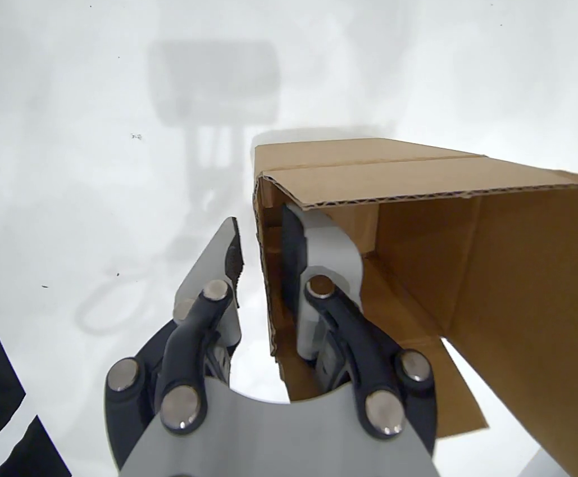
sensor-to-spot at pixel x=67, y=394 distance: 237 millimetres
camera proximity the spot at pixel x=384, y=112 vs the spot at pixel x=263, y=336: the spot at pixel x=384, y=112
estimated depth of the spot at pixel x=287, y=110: 159 millimetres
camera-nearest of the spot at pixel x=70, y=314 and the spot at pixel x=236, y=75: the spot at pixel x=236, y=75
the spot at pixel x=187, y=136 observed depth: 160 millimetres
